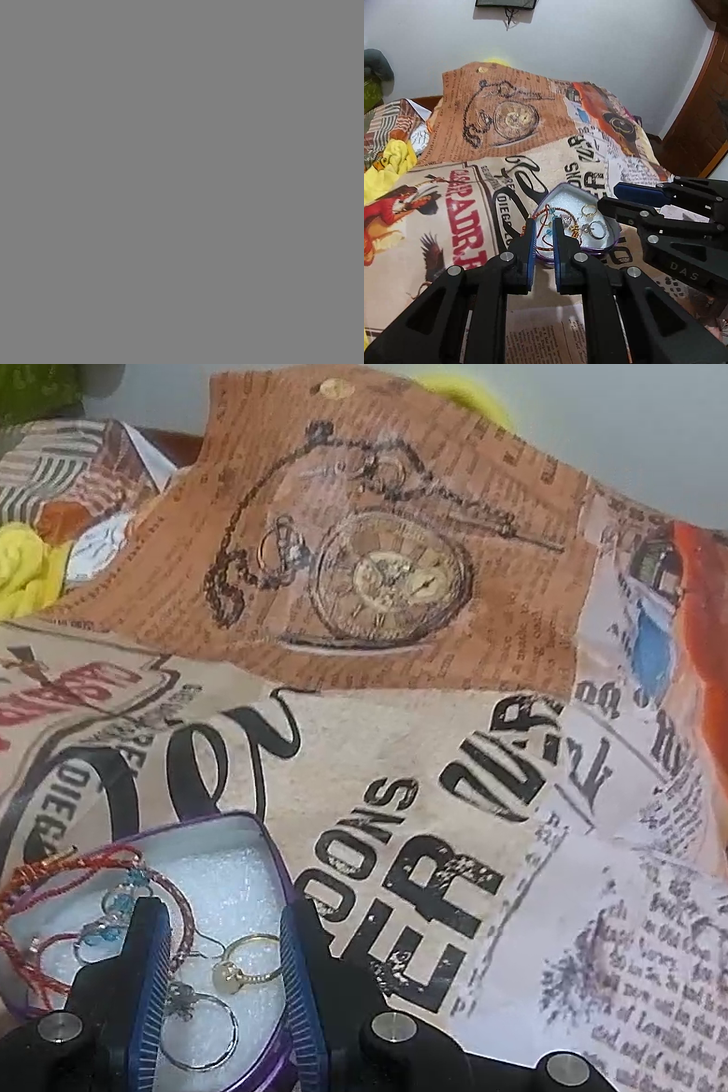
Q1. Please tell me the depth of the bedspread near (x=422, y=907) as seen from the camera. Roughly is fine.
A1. 209 mm

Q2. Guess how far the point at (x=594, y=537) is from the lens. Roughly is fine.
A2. 582 mm

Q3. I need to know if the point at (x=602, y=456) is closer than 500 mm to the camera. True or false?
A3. false

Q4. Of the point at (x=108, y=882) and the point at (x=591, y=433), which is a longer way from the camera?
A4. the point at (x=591, y=433)

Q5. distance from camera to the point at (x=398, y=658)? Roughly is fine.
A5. 392 mm

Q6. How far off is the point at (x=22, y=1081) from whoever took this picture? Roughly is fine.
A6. 54 mm

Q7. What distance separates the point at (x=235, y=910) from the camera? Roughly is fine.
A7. 168 mm

